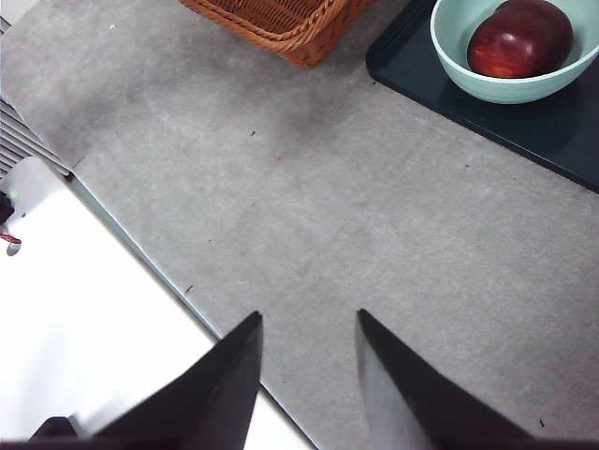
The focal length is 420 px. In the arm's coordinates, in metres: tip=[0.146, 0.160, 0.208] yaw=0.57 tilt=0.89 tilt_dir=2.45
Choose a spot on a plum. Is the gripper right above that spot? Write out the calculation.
Plum: at (519, 39)
Going straight down, the gripper lands at: (405, 388)
Gap right in the picture ≈ 0.107 m
Gap up in the picture ≈ 0.215 m
Picture right, in the arm's axes = (cos(yaw), sin(yaw)) = (cos(0.57), sin(0.57)) = (0.842, 0.540)
Picture up, in the arm's axes = (-sin(yaw), cos(yaw)) = (-0.540, 0.842)
Move = gap right × picture right + gap up × picture up = 0.107 × (0.842, 0.540) + 0.215 × (-0.540, 0.842) = (-0.026, 0.239) m
New position = tip + move = (0.146, 0.160) + (-0.026, 0.239) = (0.120, 0.399) m
Distance to move = √((-0.026)² + 0.239²) = 0.240 m
Lined up (within 0.02 m)? 0.240 ≥ 0.02, so no
